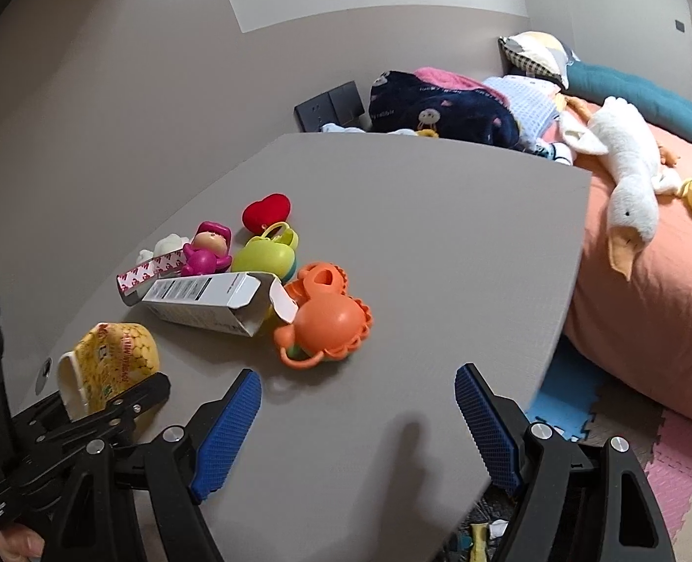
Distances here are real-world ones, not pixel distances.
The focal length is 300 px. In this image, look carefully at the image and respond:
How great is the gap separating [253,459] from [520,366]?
0.493 ft

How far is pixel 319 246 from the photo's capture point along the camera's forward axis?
242 mm

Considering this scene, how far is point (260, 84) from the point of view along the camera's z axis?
0.436 metres

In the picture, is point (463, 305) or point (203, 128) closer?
point (463, 305)

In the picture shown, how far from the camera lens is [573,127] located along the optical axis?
0.632m

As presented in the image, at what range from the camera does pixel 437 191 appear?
0.249m

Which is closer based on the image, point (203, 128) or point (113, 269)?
point (113, 269)

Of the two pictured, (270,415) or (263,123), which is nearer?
(270,415)

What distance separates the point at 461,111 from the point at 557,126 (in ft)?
1.711

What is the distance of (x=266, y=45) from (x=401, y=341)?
1.785 ft

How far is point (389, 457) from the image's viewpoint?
123mm

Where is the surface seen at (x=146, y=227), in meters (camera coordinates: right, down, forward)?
(-0.312, -0.087, 0.392)

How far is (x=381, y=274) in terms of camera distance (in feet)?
0.664

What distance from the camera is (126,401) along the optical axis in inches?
5.37

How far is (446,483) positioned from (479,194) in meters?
0.218

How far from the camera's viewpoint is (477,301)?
0.546 feet

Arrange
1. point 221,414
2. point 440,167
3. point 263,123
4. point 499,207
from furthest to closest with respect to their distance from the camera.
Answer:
point 263,123 > point 440,167 > point 499,207 > point 221,414

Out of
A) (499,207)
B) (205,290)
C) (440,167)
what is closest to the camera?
(205,290)

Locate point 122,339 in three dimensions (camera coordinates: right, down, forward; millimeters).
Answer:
(-143, 35, 151)

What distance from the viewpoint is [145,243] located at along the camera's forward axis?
15.08 inches

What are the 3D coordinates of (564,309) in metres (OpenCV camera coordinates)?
(0.129, 0.016, 0.143)

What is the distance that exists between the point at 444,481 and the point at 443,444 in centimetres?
1.9

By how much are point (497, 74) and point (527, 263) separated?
157.8 centimetres
